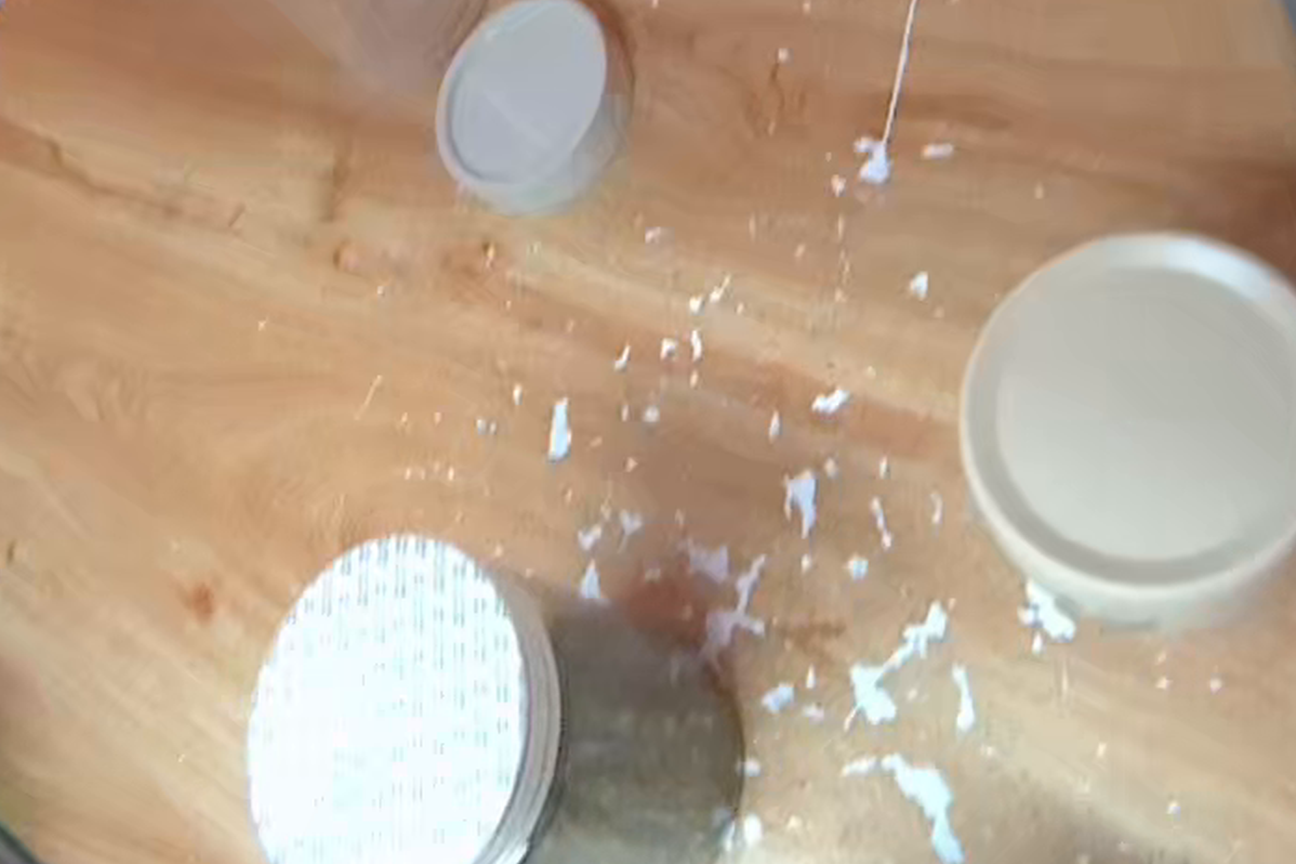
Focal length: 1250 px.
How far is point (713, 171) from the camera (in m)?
0.450
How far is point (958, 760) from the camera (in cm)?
35.1
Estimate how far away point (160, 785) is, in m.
0.490
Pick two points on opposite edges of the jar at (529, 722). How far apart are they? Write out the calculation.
Real span ≈ 13.9 cm
Edges: (245, 741), (731, 709)
Apparent span = √((731 - 245)² + (741 - 709)²) = 487 px
